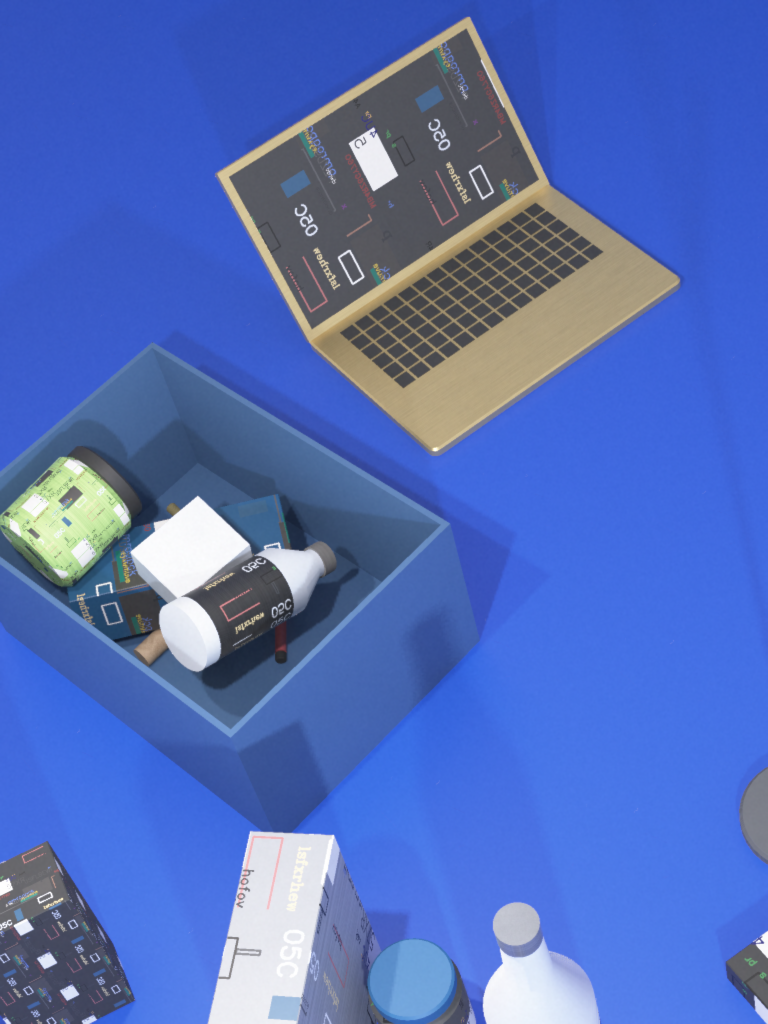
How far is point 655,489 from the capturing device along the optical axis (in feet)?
5.943

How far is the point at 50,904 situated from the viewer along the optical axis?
1444 mm

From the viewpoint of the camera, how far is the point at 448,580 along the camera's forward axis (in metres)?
1.651

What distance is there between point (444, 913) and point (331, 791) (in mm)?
158

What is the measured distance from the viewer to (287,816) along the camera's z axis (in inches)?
64.30

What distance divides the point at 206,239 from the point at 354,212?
226 mm

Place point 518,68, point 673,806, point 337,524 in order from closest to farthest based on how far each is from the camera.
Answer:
point 673,806 < point 337,524 < point 518,68

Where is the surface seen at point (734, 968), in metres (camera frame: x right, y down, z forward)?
(0.266, 0.346, 1.468)

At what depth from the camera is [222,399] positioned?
1772 millimetres

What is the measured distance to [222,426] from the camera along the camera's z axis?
5.967ft

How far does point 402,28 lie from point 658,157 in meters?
0.408

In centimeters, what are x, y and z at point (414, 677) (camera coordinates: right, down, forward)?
(2.7, 14.4, 168.3)

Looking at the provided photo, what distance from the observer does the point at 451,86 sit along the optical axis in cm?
202.1

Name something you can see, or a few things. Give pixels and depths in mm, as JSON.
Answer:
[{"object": "box", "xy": [189, 551], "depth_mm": 1677}]

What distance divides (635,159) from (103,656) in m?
0.858

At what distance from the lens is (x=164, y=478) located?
6.266ft

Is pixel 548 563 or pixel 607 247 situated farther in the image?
pixel 607 247

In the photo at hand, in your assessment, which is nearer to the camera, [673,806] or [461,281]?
[673,806]
